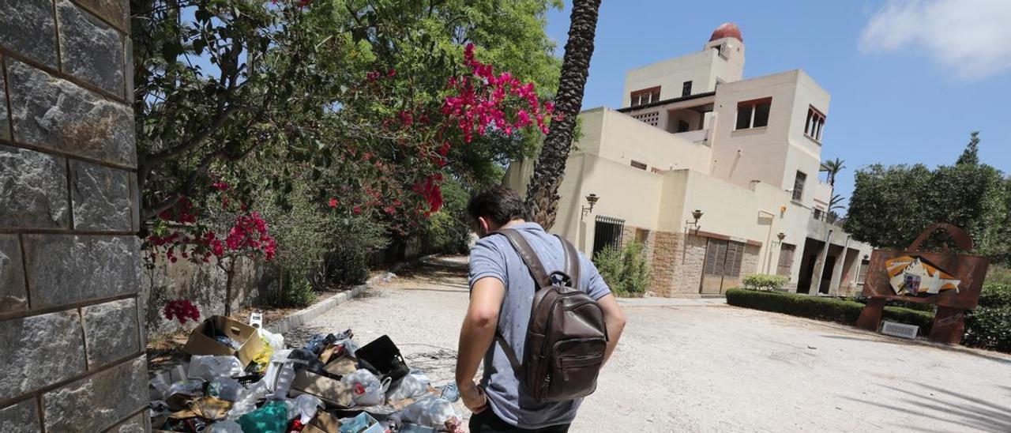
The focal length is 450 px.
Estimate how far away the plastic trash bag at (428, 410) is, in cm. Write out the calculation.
Edges: (404, 407), (458, 418)
True span ~ 39.3 cm
Span in the image = sqrt((458 - 404)**2 + (418 - 407)**2) = 55 px
Distance from the camera = focal length * true span / span in the image = 450 * 39.3 / 55 = 321.5 cm
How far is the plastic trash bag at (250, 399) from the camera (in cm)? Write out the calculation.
Edges: (226, 418), (268, 393)
True span ~ 32.8 cm
Span in the image = sqrt((268 - 226)**2 + (418 - 393)**2) = 49 px
Distance from the camera = focal length * true span / span in the image = 450 * 32.8 / 49 = 301.2 cm
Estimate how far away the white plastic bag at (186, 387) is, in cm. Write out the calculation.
Edges: (168, 388), (202, 386)
True span ~ 22.9 cm
Span in the image = sqrt((202 - 168)**2 + (388 - 386)**2) = 34 px
Distance from the camera = focal length * true span / span in the image = 450 * 22.9 / 34 = 303.1 cm
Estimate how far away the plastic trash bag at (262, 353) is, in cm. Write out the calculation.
Edges: (266, 338), (251, 372)
True span ~ 30.7 cm
Span in the image = sqrt((266 - 251)**2 + (372 - 338)**2) = 37 px
Distance from the camera = focal length * true span / span in the image = 450 * 30.7 / 37 = 373.4 cm
